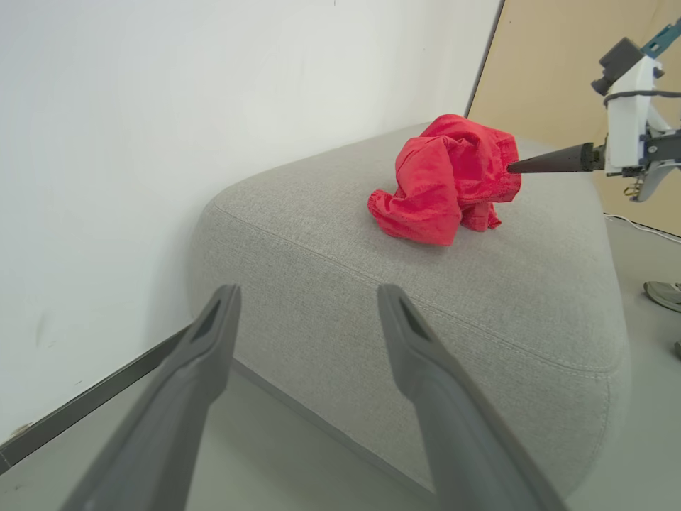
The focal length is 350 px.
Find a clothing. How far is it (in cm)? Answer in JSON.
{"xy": [453, 178], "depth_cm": 33.8}
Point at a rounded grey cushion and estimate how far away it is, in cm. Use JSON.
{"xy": [513, 292], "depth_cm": 32.8}
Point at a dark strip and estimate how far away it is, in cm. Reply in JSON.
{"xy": [494, 27], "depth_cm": 135.5}
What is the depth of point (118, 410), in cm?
50.9
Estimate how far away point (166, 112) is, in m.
0.41
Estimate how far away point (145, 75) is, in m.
0.38
